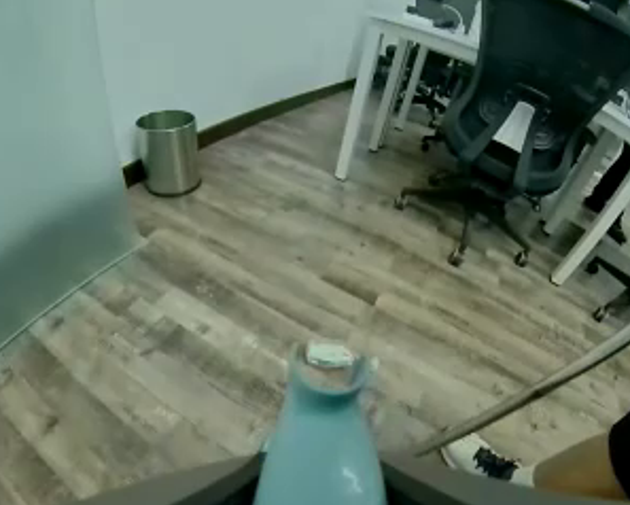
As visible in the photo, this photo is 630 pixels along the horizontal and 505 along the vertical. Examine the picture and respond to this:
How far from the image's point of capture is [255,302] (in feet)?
3.040

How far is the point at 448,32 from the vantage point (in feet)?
3.406

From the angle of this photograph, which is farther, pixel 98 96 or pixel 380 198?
pixel 380 198

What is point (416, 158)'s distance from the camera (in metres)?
1.980

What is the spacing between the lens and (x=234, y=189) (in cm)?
135.8

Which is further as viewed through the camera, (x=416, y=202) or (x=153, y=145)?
(x=416, y=202)

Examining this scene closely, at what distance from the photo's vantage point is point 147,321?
32.02 inches

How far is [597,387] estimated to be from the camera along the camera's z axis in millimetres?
876

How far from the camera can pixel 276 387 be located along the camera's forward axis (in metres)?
0.738

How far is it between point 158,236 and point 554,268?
1.781 meters

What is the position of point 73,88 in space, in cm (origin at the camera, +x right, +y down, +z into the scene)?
(-56.0, -40.5, 61.7)

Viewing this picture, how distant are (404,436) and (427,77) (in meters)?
3.162

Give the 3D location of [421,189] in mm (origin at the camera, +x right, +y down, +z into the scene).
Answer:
(485, -294, 1437)

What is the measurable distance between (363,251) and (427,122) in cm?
204.7

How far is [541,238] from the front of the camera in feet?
5.171

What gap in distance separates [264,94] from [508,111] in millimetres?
1407

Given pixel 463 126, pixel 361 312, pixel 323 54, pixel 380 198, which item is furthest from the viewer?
pixel 323 54

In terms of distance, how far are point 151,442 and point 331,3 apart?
2.703 m

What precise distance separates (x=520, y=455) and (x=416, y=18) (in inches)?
69.85

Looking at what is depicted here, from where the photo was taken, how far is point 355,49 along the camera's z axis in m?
2.734

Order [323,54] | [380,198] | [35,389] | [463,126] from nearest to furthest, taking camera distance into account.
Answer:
[35,389], [463,126], [380,198], [323,54]

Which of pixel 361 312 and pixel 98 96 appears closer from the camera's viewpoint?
pixel 98 96

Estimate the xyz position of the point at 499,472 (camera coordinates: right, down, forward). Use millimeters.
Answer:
(413, 470, 544)
